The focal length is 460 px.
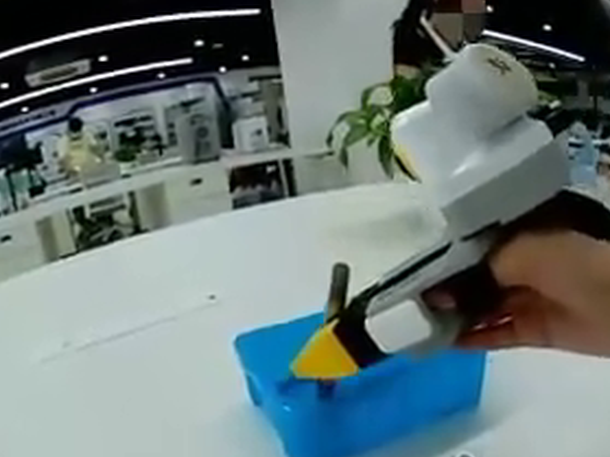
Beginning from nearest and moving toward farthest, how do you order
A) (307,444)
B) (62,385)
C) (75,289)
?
(307,444), (62,385), (75,289)

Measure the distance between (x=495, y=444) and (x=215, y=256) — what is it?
58.9 cm

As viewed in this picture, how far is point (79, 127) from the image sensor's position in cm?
450.2

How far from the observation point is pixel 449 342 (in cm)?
20.5

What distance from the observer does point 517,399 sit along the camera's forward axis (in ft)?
1.053

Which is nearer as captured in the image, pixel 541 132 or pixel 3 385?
pixel 541 132

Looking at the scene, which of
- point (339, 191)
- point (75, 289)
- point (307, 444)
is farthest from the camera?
point (339, 191)

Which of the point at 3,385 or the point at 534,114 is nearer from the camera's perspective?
the point at 534,114

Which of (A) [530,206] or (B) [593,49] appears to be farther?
(B) [593,49]

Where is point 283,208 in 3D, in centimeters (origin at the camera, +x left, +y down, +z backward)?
(5.2, -4.8, -111.9)

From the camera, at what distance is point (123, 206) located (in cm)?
453.4

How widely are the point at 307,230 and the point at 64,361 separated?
518 mm

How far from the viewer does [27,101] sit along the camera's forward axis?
4283 millimetres

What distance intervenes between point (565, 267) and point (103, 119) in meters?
5.157

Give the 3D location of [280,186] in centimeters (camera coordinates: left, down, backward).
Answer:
(19.9, -35.9, -394.4)

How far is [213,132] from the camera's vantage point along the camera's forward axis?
3.184 metres

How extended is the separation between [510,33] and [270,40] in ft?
8.570

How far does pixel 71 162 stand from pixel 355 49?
3130 mm

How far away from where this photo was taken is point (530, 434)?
0.278 meters

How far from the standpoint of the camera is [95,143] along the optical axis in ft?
15.047

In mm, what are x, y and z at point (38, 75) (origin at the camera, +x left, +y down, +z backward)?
(2766, -1871, -4253)

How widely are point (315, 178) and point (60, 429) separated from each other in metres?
3.230

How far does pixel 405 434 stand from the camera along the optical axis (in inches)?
11.56
